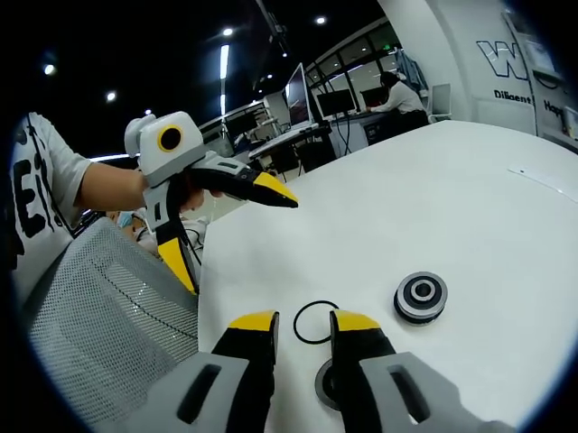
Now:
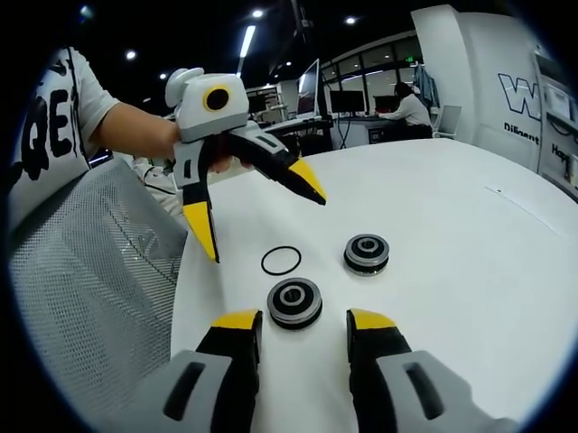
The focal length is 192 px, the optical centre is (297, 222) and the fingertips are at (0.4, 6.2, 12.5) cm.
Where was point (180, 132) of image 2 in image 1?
[146, 178]
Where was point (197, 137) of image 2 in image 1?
[162, 179]
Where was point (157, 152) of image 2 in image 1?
[134, 203]
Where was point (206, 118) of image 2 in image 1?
[165, 159]
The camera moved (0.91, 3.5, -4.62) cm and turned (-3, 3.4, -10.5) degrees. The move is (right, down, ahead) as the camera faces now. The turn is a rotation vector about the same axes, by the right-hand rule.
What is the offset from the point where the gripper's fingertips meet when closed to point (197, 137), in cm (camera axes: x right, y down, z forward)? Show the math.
Match in image 1: (162, 179)
Lens distortion: too large to triangulate
Depth: about 16.1 cm
Right of the camera: about -10.1 cm
Down from the camera: about -8.6 cm
Offset = (right, down, depth) - fingertips = (-10.1, -8.6, 16.1) - (0.4, 6.2, 12.5) = (-10.5, -14.8, 3.6) cm
If I closed now, would that point be between the fingertips? no
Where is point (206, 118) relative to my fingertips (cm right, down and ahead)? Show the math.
Match in image 1: (165, 159)
Lens distortion: too large to triangulate
Depth: about 15.1 cm
Right of the camera: about -8.9 cm
Down from the camera: about -10.1 cm
Offset = (right, down, depth) - fingertips = (-8.9, -10.1, 15.1) - (0.4, 6.2, 12.5) = (-9.3, -16.3, 2.6) cm
If I closed now, would that point be between the fingertips? no
